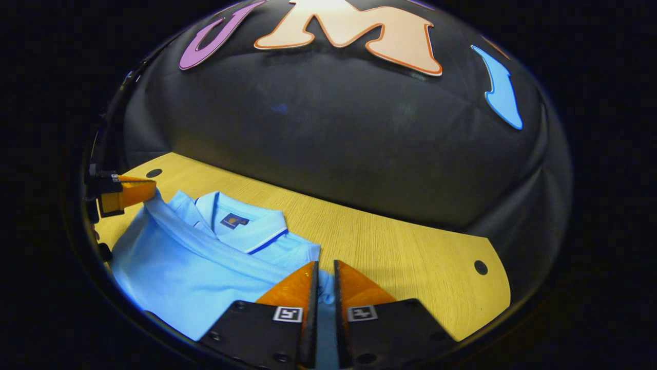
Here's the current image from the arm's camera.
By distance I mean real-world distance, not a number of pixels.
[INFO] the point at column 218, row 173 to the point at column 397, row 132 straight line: 16.5 in
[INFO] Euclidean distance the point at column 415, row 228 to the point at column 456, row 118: 10.6 in
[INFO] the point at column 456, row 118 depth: 8.3 in
